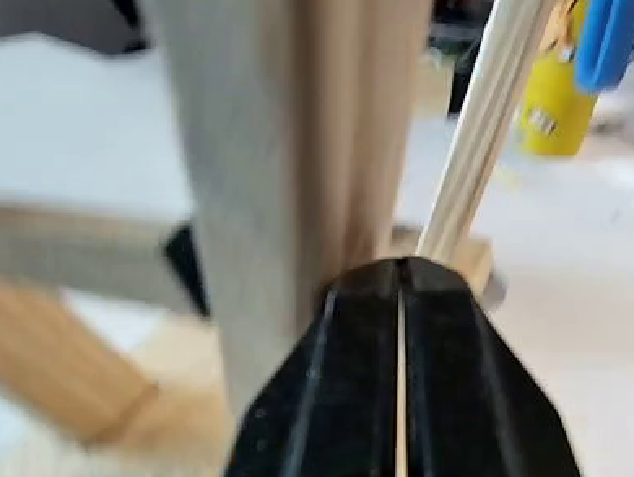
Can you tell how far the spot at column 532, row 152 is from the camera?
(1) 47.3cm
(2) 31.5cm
1
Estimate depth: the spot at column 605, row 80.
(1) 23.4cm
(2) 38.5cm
2
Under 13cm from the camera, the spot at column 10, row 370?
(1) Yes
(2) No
2
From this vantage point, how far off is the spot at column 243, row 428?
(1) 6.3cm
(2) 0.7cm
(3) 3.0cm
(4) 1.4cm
1
